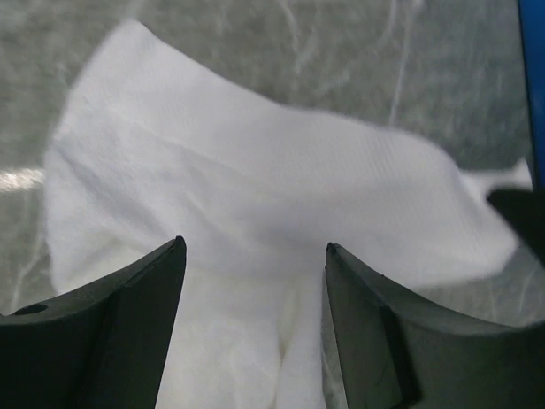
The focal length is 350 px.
(1) Need depth of pixel (314, 120) from the camera.
A. 9.8 centimeters B. 17.4 centimeters C. 30.7 centimeters D. 54.3 centimeters
Solution: C
(2) Length of the straight line joining pixel (493, 319) and pixel (106, 78)?
A. 46.1 centimeters B. 21.3 centimeters C. 31.4 centimeters D. 14.5 centimeters
Solution: A
(3) Which is farther out, pixel (520, 301) or pixel (152, 192)?
A. pixel (520, 301) B. pixel (152, 192)
Solution: A
